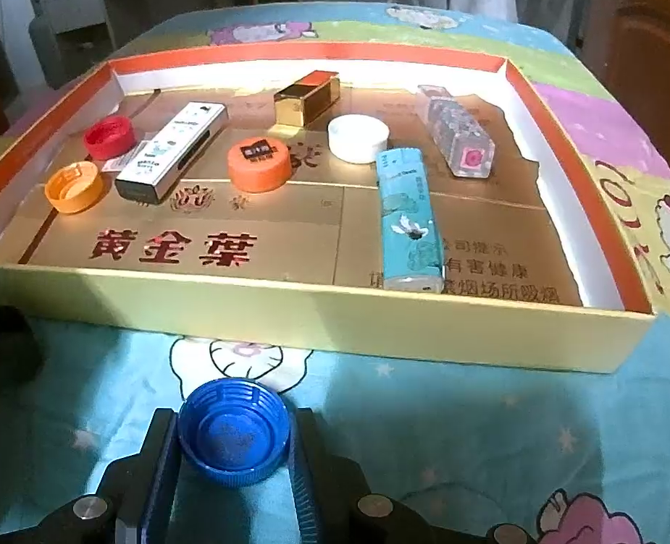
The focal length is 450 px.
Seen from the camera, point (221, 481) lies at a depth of 0.11 meters.
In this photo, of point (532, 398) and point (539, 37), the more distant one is point (539, 37).
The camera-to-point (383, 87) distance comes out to 0.30 meters.
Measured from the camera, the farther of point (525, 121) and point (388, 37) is point (388, 37).
